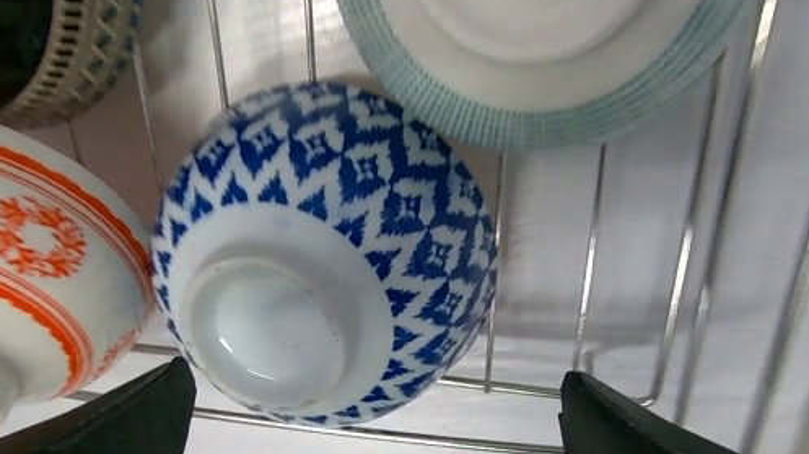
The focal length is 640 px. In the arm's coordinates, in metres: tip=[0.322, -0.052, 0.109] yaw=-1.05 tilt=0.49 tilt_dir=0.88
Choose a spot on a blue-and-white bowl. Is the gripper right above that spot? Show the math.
Blue-and-white bowl: pixel (326, 254)
Going straight down, the gripper lands at: (401, 325)
Offset right in the picture ≈ -0.019 m
Offset up in the picture ≈ 0.021 m
Picture right, in the arm's axes = (cos(yaw), sin(yaw)) = (cos(-1.05), sin(-1.05)) = (0.498, -0.867)
Picture up, in the arm's axes = (-sin(yaw), cos(yaw)) = (0.867, 0.498)
Move = offset right * picture right + offset up * picture up = -0.019 * (0.498, -0.867) + 0.021 * (0.867, 0.498) = (0.009, 0.027) m
Goal = tip + move = (0.322, -0.052) + (0.009, 0.027) = (0.331, -0.025) m
Distance to move = sqrt(0.009^2 + 0.027^2) = 0.028 m
Lined up (within 0.02 m)? 0.028 >= 0.02, so no
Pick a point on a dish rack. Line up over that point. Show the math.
Dish rack: pixel (498, 379)
Going straight down, the gripper lands at: (401, 325)
Offset right in the picture ≈ 0.026 m
Offset up in the picture ≈ -0.057 m
Picture right, in the arm's axes = (cos(yaw), sin(yaw)) = (cos(-1.05), sin(-1.05)) = (0.498, -0.867)
Picture up, in the arm's axes = (-sin(yaw), cos(yaw)) = (0.867, 0.498)
Move = offset right * picture right + offset up * picture up = 0.026 * (0.498, -0.867) + (-0.057) * (0.867, 0.498) = (-0.036, -0.051) m
Goal = tip + move = (0.322, -0.052) + (-0.036, -0.051) = (0.286, -0.103) m
Distance to move = sqrt((-0.036)^2 + (-0.051)^2) = 0.062 m
Lined up before moving (within 0.02 m)? 0.062 >= 0.02, so no
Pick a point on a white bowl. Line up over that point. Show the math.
White bowl: pixel (18, 266)
Going straight down, the gripper lands at: (401, 325)
Offset right in the picture ≈ -0.104 m
Offset up in the picture ≈ 0.016 m
Picture right, in the arm's axes = (cos(yaw), sin(yaw)) = (cos(-1.05), sin(-1.05)) = (0.498, -0.867)
Picture up, in the arm's axes = (-sin(yaw), cos(yaw)) = (0.867, 0.498)
Move = offset right * picture right + offset up * picture up = -0.104 * (0.498, -0.867) + 0.016 * (0.867, 0.498) = (-0.038, 0.098) m
Goal = tip + move = (0.322, -0.052) + (-0.038, 0.098) = (0.284, 0.046) m
Distance to move = sqrt((-0.038)^2 + 0.098^2) = 0.105 m
Lined up before moving (within 0.02 m)? 0.105 >= 0.02, so no
